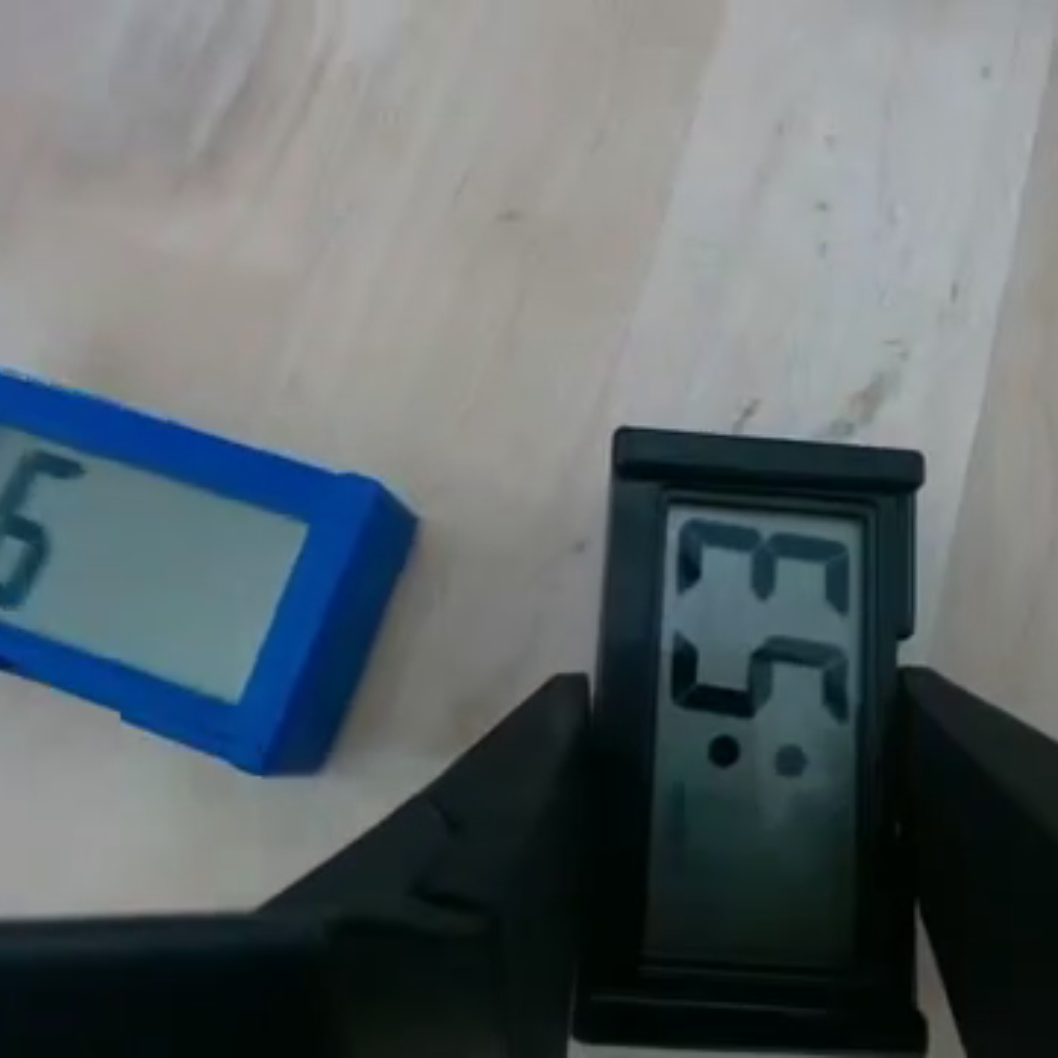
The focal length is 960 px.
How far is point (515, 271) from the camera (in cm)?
11.7
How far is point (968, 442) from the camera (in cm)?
11.1
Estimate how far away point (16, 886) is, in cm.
10.7
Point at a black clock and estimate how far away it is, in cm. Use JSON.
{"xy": [762, 733], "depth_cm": 9.4}
